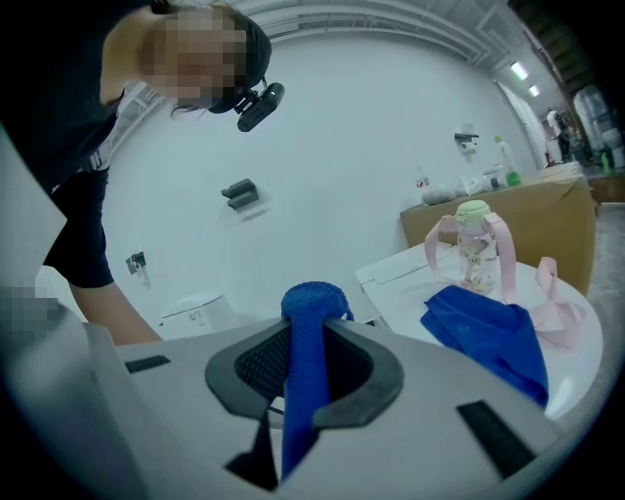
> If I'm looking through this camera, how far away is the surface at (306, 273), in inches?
The depth is 32.7 in.
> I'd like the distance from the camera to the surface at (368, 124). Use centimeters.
It's roughly 75.6 cm from the lens.
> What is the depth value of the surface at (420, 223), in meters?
0.623 m or so.
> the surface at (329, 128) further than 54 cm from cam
Yep
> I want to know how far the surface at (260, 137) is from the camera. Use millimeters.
It's roughly 773 mm from the lens.
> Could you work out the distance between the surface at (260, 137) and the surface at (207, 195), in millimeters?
I get 499 mm.
